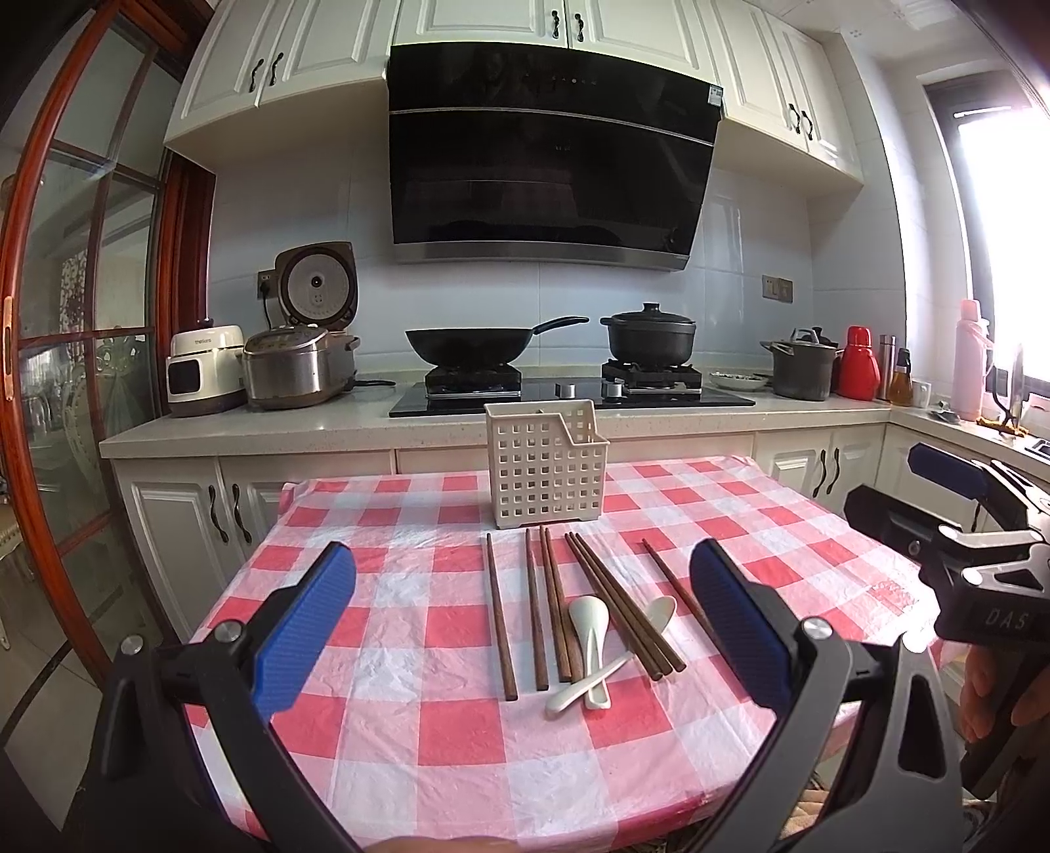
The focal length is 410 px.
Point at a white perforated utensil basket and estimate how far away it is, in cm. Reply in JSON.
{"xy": [545, 448], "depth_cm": 49.0}
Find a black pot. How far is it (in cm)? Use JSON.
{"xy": [650, 338], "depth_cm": 92.2}
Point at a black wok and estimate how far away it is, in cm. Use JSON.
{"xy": [446, 348], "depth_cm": 86.1}
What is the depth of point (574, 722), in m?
0.23
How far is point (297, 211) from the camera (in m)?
1.04
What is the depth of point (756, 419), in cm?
76.2
